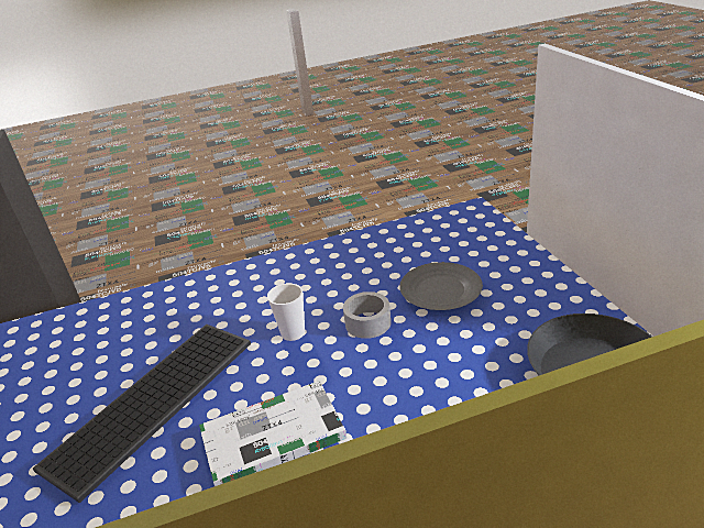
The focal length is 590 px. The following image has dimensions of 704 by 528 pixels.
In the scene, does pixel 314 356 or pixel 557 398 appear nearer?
pixel 557 398

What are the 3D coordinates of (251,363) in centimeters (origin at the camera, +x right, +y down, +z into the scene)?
(-20.7, 20.4, 121.4)

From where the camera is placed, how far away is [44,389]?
3.987 ft

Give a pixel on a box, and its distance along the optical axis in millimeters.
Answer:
(271, 432), 1025 millimeters

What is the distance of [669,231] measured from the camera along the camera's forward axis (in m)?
1.27

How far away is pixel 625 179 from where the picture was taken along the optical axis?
4.448 feet

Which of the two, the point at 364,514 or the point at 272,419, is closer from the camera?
the point at 364,514

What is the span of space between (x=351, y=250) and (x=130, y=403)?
2.166 ft

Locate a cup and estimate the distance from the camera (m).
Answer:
[289, 311], 1.209 m

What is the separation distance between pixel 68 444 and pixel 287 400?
397 mm

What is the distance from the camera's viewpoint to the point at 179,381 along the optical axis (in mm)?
1173

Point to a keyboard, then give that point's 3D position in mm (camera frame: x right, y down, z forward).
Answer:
(139, 413), at (-399, 279, 1107)

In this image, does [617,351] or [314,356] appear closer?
[617,351]

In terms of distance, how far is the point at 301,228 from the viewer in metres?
2.90

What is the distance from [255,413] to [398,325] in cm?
36.5

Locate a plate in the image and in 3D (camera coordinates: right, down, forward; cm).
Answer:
(441, 286), at (20.6, 5.2, 135.8)

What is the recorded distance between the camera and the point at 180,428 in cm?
108.7

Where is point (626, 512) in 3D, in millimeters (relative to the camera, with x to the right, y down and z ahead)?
(344, 311, 740)

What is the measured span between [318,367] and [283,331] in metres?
0.12

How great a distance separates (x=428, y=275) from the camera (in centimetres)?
139.5

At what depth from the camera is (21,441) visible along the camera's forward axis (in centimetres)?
110.2
